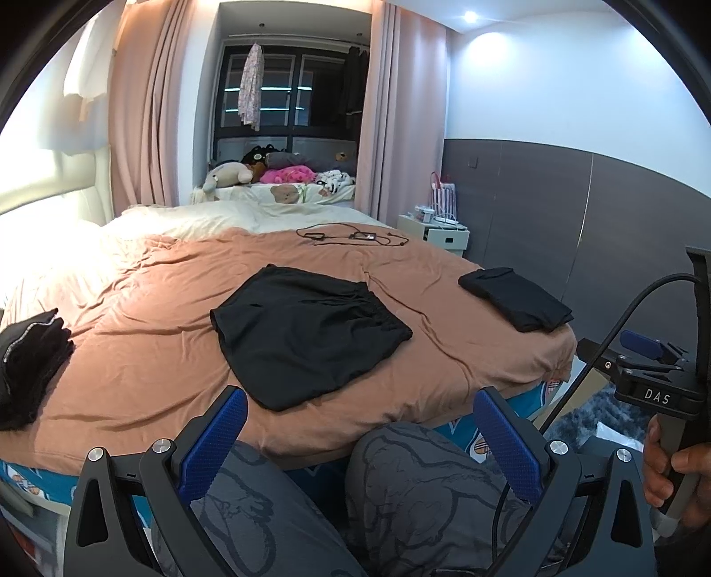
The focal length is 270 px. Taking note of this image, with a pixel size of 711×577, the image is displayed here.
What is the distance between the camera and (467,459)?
228 mm

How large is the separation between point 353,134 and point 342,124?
0.161 m

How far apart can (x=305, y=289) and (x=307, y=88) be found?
8.761ft

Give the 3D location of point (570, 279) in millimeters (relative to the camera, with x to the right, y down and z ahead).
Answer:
(1194, -151, 1169)

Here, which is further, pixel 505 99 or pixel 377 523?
pixel 505 99

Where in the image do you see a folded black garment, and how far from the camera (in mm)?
[516,298], 643 mm

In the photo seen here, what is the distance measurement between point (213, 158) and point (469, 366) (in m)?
2.795

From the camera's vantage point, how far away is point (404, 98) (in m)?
1.622

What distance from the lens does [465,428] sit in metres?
0.445

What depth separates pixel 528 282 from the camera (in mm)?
723

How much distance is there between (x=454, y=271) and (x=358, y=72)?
2.040 meters

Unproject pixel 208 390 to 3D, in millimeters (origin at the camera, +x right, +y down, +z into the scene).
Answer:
(-222, 126, 357)

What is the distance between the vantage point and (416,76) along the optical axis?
1554 mm

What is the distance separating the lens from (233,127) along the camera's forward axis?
2086mm

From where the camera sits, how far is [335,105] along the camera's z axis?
7.271 feet

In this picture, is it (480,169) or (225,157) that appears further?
(225,157)

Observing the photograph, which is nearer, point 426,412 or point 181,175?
point 426,412

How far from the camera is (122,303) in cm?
54.9
